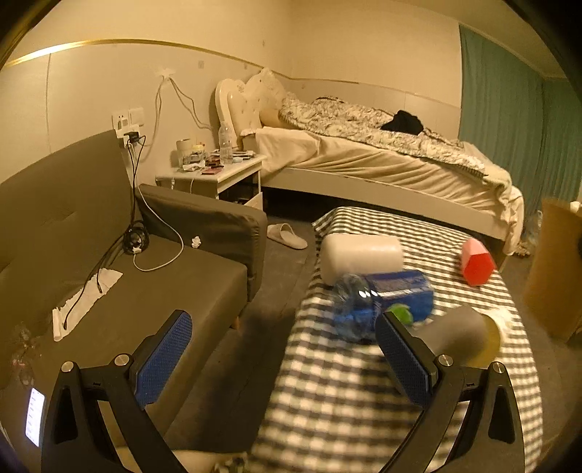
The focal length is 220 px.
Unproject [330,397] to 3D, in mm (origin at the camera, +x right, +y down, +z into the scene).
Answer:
(45, 139, 174)

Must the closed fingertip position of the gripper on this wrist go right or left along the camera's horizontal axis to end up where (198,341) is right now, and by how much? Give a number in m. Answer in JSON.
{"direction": "left", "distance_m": 0.197}

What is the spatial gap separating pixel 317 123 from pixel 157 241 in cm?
119.1

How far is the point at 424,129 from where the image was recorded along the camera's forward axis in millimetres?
1444

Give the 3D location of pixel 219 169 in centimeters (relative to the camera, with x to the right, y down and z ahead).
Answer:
(-27.2, -34.6, 90.2)

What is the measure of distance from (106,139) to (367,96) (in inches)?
100.70

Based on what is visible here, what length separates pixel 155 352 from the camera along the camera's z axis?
0.236 feet

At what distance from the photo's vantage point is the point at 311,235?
135.6 centimetres

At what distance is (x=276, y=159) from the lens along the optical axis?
1.255 meters

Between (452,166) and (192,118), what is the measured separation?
1497 millimetres

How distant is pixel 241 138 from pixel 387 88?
1.921 meters

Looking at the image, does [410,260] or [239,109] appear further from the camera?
[239,109]

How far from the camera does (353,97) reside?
2060 millimetres

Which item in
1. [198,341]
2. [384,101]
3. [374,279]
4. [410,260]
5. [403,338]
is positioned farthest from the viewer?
[384,101]

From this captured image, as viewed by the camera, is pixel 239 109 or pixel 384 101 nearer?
pixel 239 109

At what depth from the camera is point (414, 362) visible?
0.067 meters

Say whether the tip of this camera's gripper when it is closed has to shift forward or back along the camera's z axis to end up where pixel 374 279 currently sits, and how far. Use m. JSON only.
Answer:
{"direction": "forward", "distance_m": 0.083}

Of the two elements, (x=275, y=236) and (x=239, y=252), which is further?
(x=275, y=236)

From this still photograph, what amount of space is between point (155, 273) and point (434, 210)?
1.375m

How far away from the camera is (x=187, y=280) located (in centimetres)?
58.6

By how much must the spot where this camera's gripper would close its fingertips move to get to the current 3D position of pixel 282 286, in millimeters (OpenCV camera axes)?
(-2, 131, 864)

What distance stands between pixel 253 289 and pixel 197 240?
25.2 centimetres

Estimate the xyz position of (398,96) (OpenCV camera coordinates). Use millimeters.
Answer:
(1317, -1739, 1859)

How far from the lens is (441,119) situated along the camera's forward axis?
5.835 ft

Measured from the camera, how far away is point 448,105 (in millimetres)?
1641

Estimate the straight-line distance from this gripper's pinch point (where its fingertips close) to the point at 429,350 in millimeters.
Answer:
86

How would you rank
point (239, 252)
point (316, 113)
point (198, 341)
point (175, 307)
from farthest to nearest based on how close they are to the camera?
point (316, 113) > point (239, 252) > point (175, 307) > point (198, 341)
